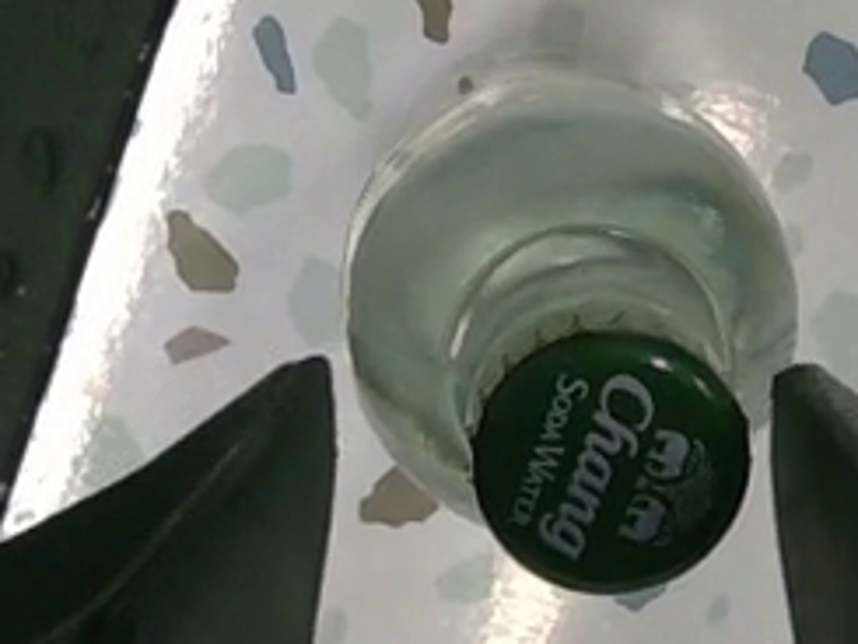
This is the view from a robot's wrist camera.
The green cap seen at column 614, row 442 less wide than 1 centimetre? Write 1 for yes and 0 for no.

0

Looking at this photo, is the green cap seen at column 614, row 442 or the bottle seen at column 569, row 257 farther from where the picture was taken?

The bottle

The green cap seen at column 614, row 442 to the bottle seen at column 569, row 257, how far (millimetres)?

27 millimetres

